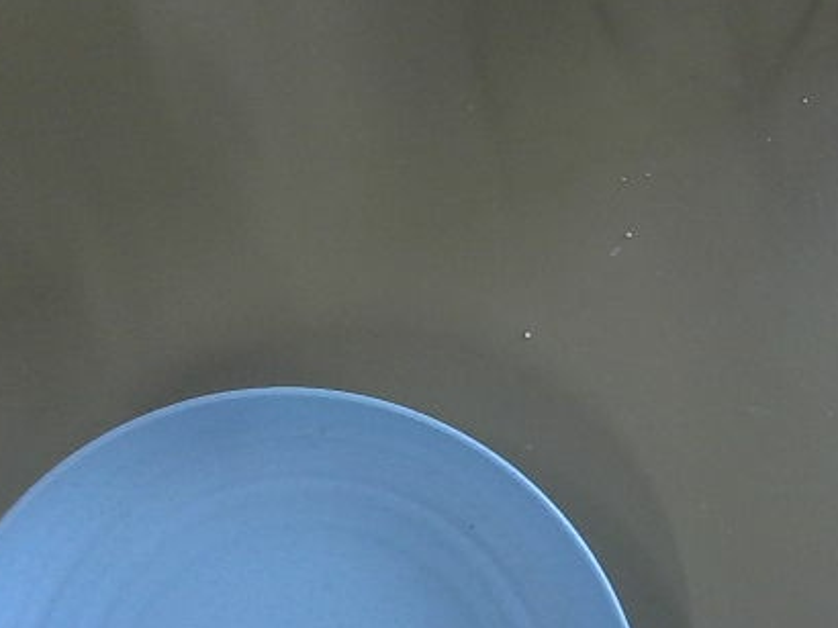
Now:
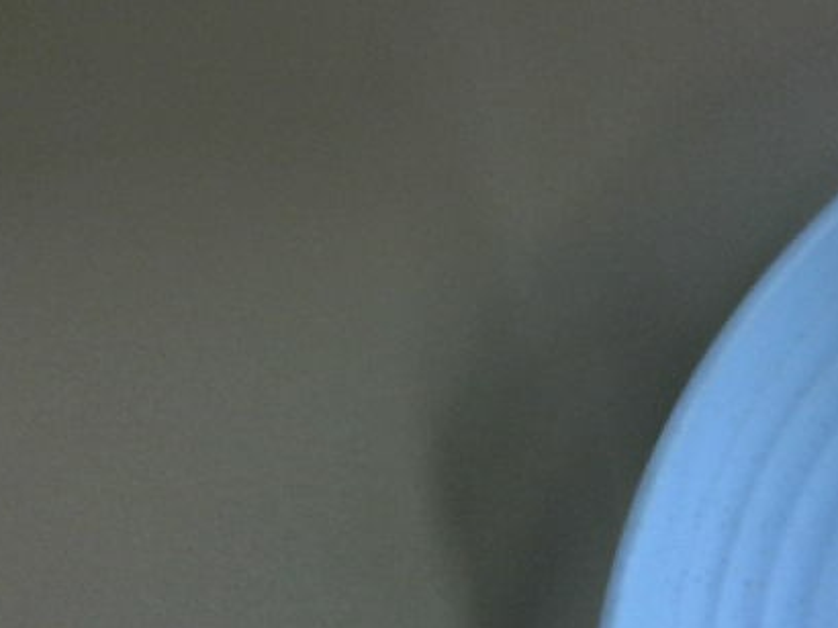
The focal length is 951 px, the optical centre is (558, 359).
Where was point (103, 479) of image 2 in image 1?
out of view
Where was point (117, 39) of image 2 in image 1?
out of view
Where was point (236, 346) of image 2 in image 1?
out of view
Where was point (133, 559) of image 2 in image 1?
out of view
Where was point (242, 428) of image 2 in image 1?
out of view
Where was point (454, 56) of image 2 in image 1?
out of view
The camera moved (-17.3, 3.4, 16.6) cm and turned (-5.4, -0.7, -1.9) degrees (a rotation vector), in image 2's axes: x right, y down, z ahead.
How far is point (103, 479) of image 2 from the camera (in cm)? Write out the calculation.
Match in image 1: out of view, so can't triangulate
Estimated depth ≈ 16.9 cm
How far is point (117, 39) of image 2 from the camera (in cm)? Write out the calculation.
Match in image 1: out of view, so can't triangulate
Estimated depth ≈ 16.6 cm
